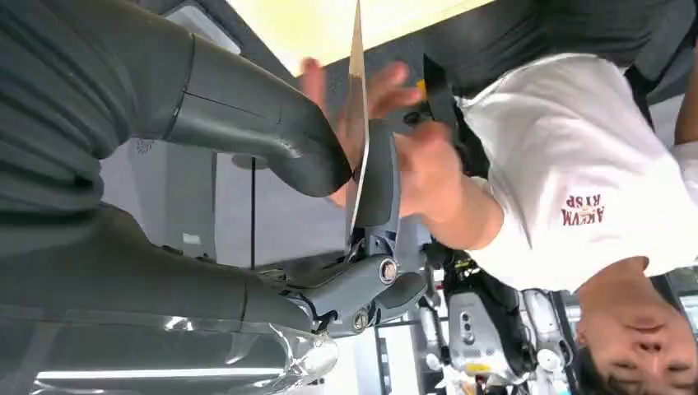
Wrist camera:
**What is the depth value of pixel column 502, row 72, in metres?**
0.699 m

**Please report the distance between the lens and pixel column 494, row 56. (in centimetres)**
67.5 cm

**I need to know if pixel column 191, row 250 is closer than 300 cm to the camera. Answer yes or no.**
Yes

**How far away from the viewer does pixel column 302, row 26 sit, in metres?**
0.534 m

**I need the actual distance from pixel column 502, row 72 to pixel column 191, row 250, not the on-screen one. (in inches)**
38.8 in

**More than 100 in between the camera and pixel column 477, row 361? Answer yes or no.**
No

